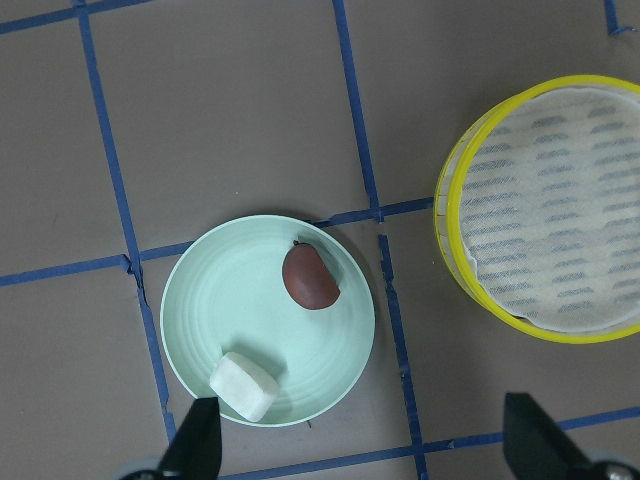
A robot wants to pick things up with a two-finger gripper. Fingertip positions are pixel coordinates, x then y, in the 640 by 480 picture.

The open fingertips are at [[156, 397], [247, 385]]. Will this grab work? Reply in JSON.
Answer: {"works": false, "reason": "finger_hits_object"}

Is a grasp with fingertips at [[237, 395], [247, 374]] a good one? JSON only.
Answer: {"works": false, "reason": "too_narrow"}

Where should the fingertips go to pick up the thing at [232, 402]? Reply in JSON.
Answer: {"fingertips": [[228, 409], [259, 362]]}

